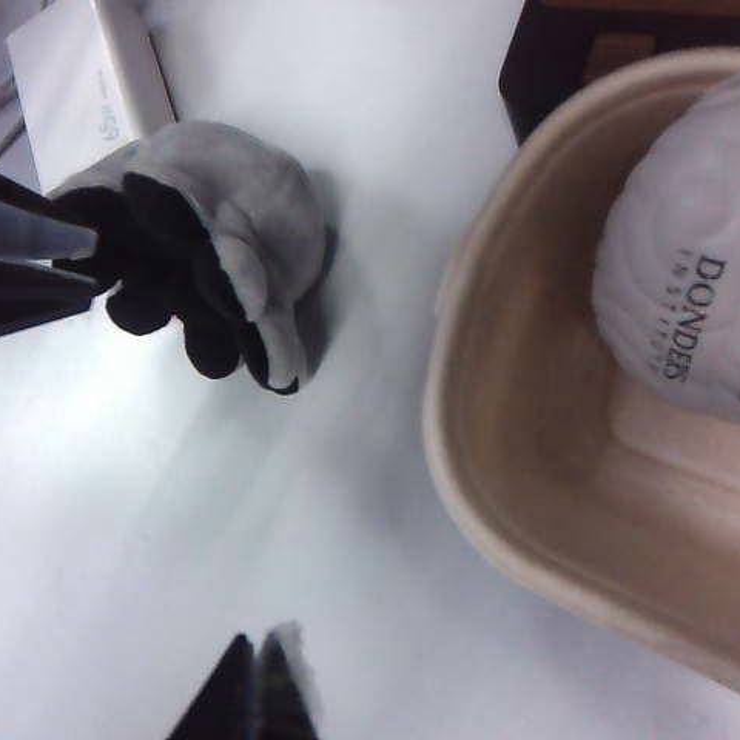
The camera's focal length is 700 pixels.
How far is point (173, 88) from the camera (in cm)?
26.0
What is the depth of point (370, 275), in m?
0.219
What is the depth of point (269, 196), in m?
0.182
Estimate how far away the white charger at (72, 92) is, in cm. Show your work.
Actual span ≈ 4.9 cm
Opposite edges: (22, 107), (159, 68)
Span in the image = √((159 - 22)² + (107 - 68)²) = 142 px
Depth = focal length × actual span / span in the image = 700 × 4.9 / 142 = 24.2 cm
